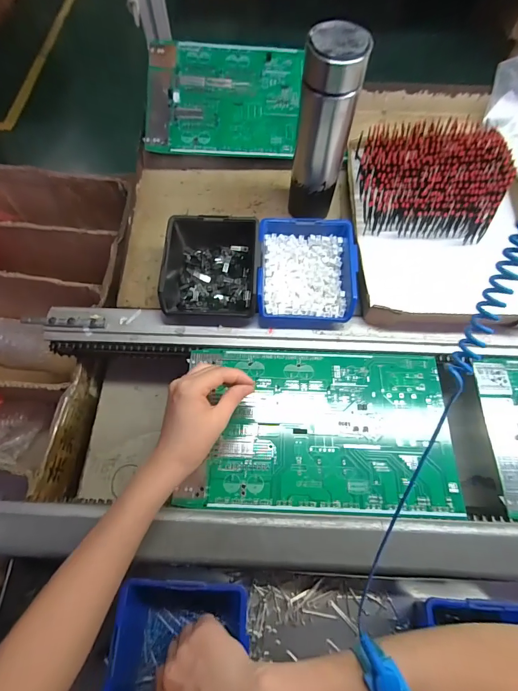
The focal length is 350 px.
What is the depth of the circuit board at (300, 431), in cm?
40.9
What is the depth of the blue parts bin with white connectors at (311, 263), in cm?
46.3
